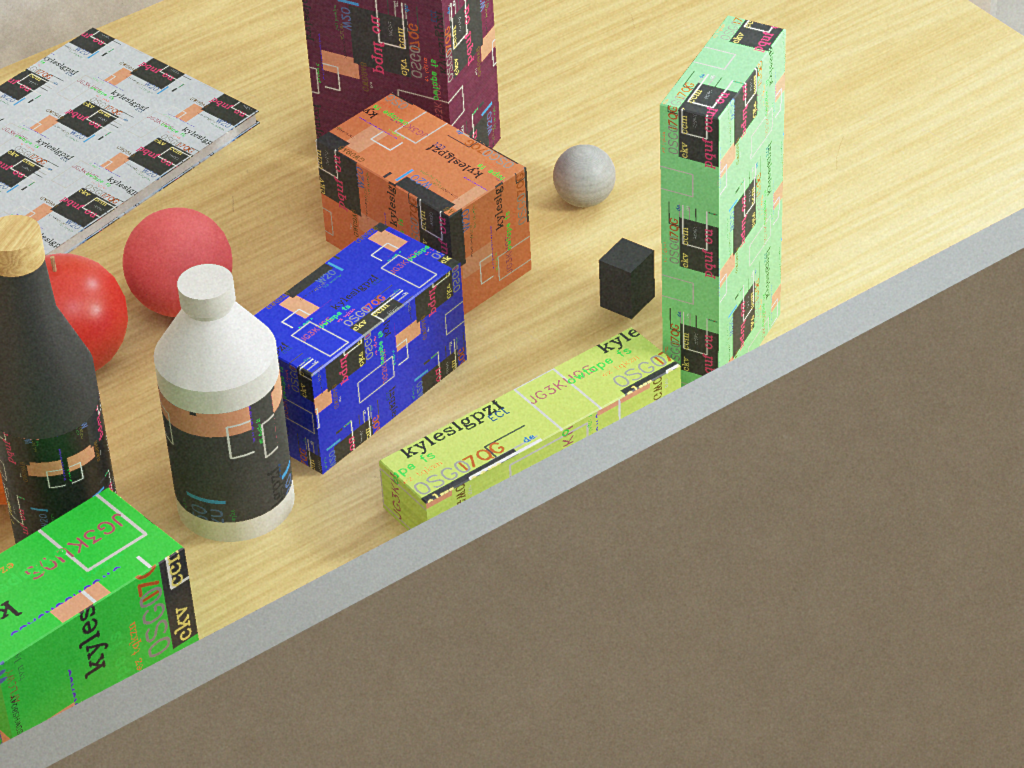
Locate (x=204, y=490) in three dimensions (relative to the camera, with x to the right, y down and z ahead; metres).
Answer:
(-0.171, 0.059, 1.699)

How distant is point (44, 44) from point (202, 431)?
682mm

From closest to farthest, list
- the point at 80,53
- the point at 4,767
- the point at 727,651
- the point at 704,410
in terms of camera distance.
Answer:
the point at 4,767 → the point at 704,410 → the point at 727,651 → the point at 80,53

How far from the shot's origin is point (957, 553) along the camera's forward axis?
1388 millimetres

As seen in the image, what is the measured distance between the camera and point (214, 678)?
112.2 centimetres

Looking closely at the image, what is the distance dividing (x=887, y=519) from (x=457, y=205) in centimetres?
54.2

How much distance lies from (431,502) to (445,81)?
0.327 meters

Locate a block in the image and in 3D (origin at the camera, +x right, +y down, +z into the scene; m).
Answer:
(627, 278), at (0.069, -0.063, 1.835)

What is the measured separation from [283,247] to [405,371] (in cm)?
17.8

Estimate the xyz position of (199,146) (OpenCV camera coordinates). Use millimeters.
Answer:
(-203, -154, 1988)

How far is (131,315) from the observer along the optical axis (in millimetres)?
1877

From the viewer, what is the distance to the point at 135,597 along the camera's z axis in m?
1.604

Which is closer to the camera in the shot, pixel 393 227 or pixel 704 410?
pixel 704 410

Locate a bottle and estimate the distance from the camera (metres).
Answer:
[44,393], 1.605 metres

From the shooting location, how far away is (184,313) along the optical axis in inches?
64.97

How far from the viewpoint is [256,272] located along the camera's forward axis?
1904 mm

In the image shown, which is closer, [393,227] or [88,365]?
[88,365]

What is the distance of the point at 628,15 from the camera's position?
6.883 ft

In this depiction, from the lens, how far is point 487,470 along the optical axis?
1704mm
